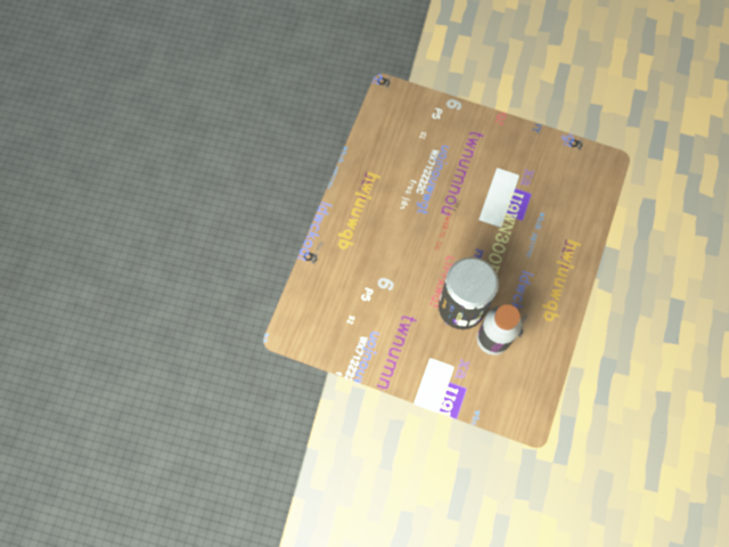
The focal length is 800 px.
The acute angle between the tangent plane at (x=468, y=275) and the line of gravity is 90°.
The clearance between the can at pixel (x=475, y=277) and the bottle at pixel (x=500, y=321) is 0.5 centimeters.
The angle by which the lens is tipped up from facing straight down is 18°.
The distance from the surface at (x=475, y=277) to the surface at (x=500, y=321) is 6.3 centimeters.
